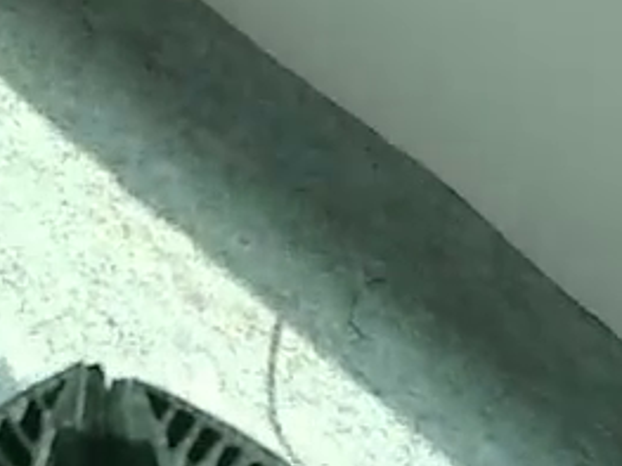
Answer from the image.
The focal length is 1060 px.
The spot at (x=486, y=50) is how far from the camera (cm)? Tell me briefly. The estimated depth of the spot at (x=486, y=50) from the camera is 38.4 cm.
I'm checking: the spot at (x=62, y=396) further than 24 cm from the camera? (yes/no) No.
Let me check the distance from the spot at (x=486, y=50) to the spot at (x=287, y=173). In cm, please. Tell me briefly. The 3D distance between the spot at (x=486, y=50) and the spot at (x=287, y=173) comes to 10.2 cm.
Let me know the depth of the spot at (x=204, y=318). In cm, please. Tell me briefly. The distance from the camera to the spot at (x=204, y=318) is 27.9 cm.
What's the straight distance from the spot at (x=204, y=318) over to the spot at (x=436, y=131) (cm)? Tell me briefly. The distance from the spot at (x=204, y=318) to the spot at (x=436, y=131) is 14.6 cm.
